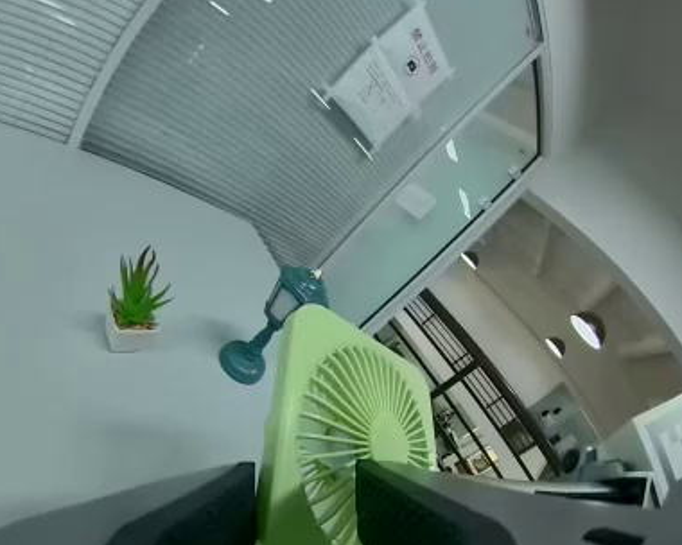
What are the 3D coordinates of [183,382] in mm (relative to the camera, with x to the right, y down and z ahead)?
(-187, 127, 271)

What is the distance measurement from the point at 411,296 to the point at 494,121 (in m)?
1.513

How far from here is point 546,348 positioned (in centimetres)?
472.0

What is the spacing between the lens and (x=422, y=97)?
1002mm

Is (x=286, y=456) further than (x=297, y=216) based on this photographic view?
No

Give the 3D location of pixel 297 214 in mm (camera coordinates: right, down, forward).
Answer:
(-170, -234, 1080)

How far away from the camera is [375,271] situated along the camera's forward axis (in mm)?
2204

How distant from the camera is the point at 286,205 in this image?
102.3cm

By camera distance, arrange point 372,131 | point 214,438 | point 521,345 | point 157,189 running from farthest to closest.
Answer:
point 521,345 > point 372,131 > point 157,189 > point 214,438

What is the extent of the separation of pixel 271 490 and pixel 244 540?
0.80 inches

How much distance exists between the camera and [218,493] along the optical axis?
0.053 meters

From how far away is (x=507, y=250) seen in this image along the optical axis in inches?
206.29

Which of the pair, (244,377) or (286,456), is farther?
(244,377)

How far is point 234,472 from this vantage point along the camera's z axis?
0.068 metres

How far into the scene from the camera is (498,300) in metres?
5.403

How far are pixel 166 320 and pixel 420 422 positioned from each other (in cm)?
34.8

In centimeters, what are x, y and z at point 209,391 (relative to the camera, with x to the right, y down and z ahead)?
(-16.3, 14.5, 28.7)

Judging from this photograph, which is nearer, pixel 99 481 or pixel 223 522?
pixel 223 522

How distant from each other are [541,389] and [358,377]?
6385mm

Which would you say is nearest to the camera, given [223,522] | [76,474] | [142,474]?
[223,522]

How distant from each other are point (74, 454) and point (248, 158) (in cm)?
86.6

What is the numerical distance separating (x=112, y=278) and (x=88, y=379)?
0.170 metres

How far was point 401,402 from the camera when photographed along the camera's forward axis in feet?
0.421
